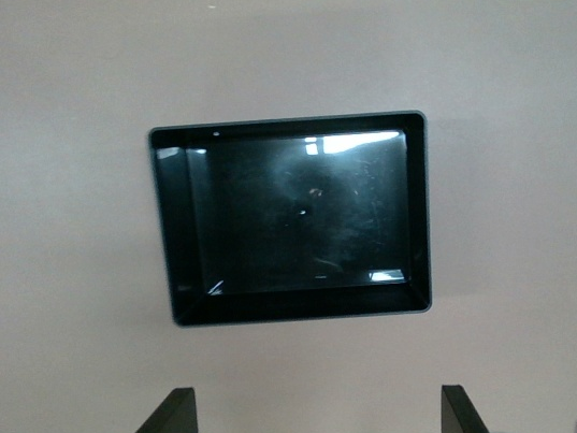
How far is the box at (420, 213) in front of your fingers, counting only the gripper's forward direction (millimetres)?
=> 380
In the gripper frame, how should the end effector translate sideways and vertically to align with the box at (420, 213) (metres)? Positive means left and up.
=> [-0.110, 0.052]
